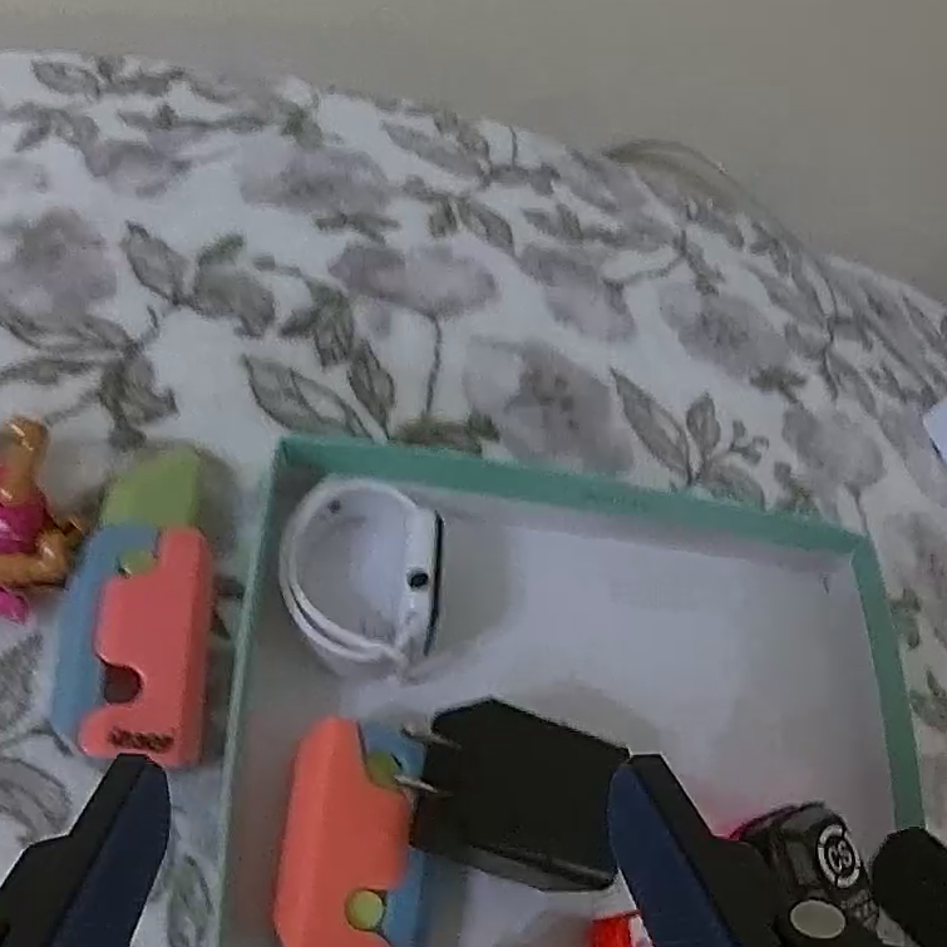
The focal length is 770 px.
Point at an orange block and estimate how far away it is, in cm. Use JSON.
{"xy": [345, 867], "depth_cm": 18.4}
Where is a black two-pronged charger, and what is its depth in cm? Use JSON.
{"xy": [521, 792], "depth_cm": 18.4}
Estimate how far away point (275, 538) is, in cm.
22.8
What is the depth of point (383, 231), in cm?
32.4
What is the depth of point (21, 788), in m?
0.196
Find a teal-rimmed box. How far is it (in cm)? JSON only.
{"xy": [884, 641], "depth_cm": 24.8}
